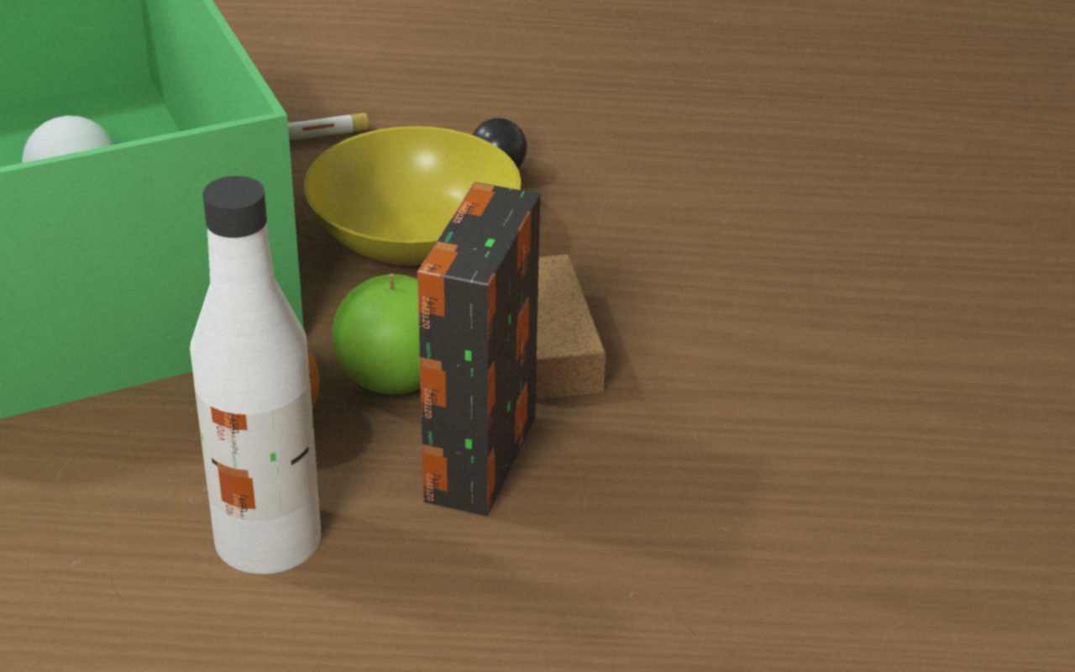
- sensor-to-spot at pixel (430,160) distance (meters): 1.3
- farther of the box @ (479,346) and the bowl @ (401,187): bowl
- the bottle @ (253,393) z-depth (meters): 0.9
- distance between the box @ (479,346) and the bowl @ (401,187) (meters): 0.4
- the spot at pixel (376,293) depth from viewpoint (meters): 1.1
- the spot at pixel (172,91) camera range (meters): 1.3
